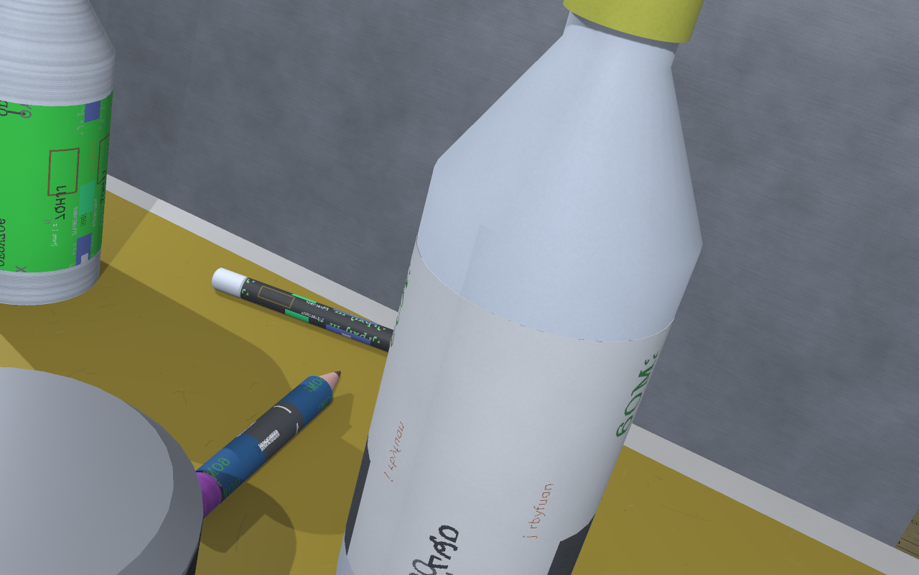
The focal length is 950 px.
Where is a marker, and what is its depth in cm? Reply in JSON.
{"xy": [263, 439], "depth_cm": 31.9}
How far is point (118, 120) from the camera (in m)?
0.931
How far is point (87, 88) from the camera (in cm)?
34.6
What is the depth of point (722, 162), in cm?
68.8
